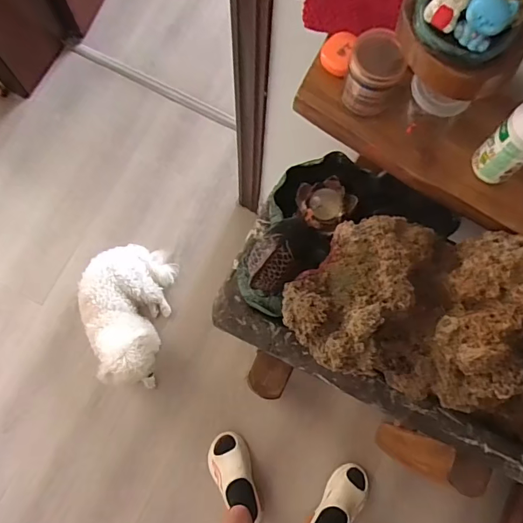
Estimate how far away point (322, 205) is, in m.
0.671
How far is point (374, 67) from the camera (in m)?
0.475
